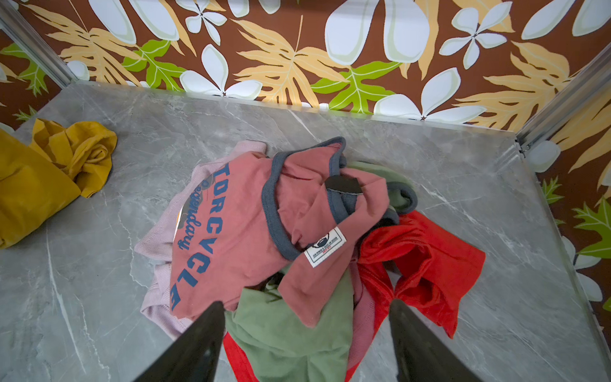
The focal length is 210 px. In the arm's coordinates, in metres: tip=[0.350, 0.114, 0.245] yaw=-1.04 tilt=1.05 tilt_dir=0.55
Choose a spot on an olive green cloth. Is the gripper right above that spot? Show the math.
Olive green cloth: pixel (296, 353)
Spot straight below the gripper: (307, 328)
Gap right in the picture ≈ -0.012 m
Gap up in the picture ≈ -0.018 m
Picture right, in the arm's axes = (cos(yaw), sin(yaw)) = (cos(-1.04), sin(-1.04)) = (0.506, -0.862)
Picture up, in the arm's axes = (-sin(yaw), cos(yaw)) = (0.862, 0.506)
Move = gap right * picture right + gap up * picture up = -0.012 * (0.506, -0.862) + (-0.018) * (0.862, 0.506) = (-0.022, 0.001) m
Target = tip + move = (0.350, 0.114) + (-0.022, 0.001) = (0.328, 0.115) m
Distance to move = sqrt((-0.022)^2 + 0.001^2) = 0.022 m
Lined up (within 0.02 m)? 0.022 >= 0.02, so no
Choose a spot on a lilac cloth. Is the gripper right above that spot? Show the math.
Lilac cloth: pixel (153, 245)
Spot straight below the gripper: (307, 328)
Gap right in the picture ≈ -0.245 m
Gap up in the picture ≈ 0.110 m
Picture right, in the arm's axes = (cos(yaw), sin(yaw)) = (cos(-1.04), sin(-1.04)) = (0.506, -0.862)
Picture up, in the arm's axes = (-sin(yaw), cos(yaw)) = (0.862, 0.506)
Move = gap right * picture right + gap up * picture up = -0.245 * (0.506, -0.862) + 0.110 * (0.862, 0.506) = (-0.029, 0.267) m
Target = tip + move = (0.350, 0.114) + (-0.029, 0.267) = (0.321, 0.381) m
Distance to move = sqrt((-0.029)^2 + 0.267^2) = 0.269 m
Lined up (within 0.02 m)? 0.269 >= 0.02, so no
